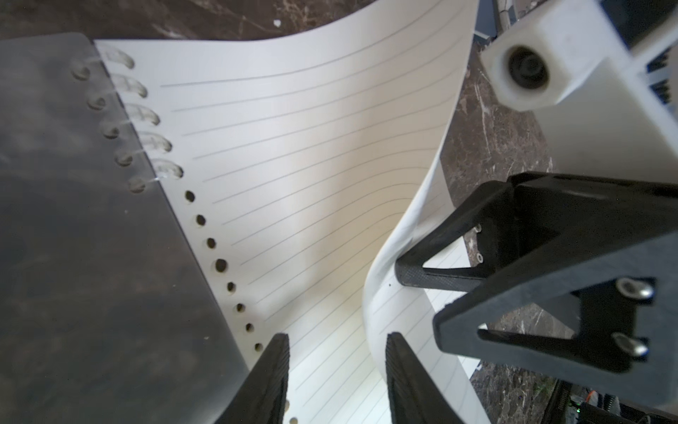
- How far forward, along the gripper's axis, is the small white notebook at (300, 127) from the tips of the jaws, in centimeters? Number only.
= 6.9
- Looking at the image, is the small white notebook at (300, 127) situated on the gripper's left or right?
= left
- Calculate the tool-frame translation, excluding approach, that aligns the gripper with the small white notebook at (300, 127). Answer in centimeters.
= 1.9 to the left, 6.8 up
